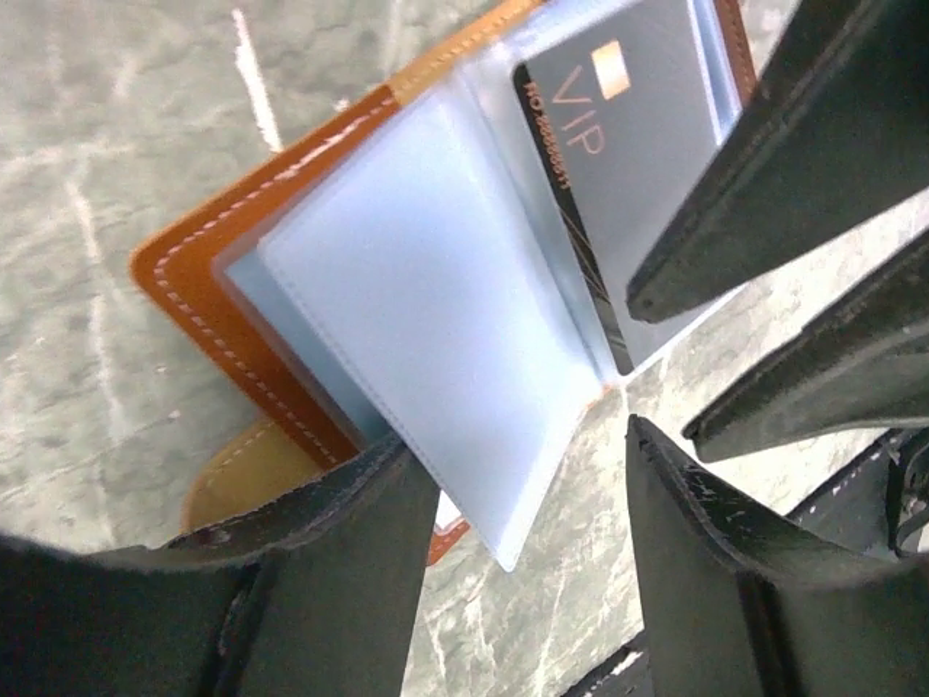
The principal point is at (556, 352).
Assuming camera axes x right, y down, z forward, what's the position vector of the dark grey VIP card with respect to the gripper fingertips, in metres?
[0.019, -0.079, -0.001]
